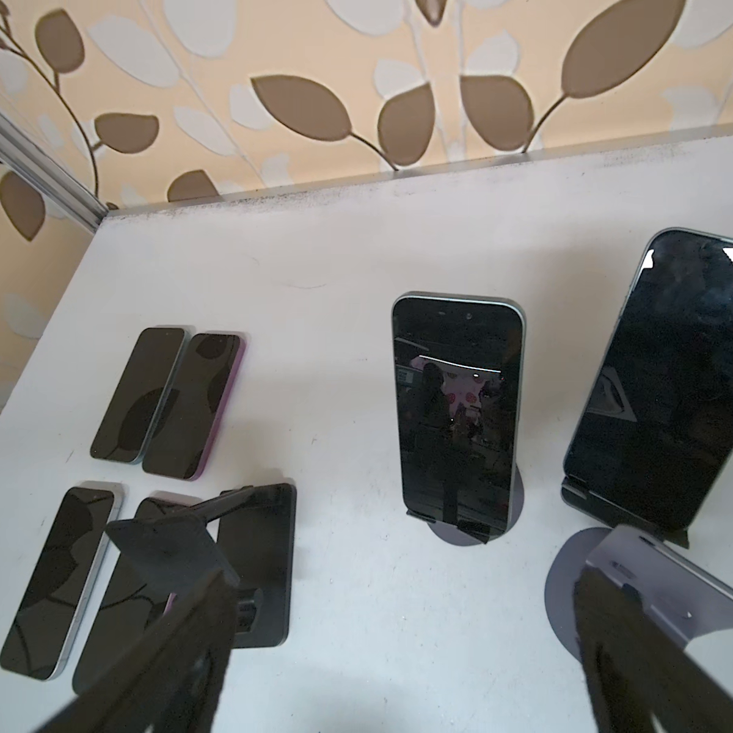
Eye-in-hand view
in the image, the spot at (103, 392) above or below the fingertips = above
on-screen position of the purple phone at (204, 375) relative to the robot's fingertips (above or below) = above
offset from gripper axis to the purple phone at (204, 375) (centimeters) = left 21.5, down 12.7
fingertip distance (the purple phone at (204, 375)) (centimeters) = 41.1
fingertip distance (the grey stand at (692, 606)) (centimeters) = 16.9
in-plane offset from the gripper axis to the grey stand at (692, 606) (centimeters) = right 13.1, down 8.9
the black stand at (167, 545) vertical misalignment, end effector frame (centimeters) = down 12.8
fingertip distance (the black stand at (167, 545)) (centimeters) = 23.0
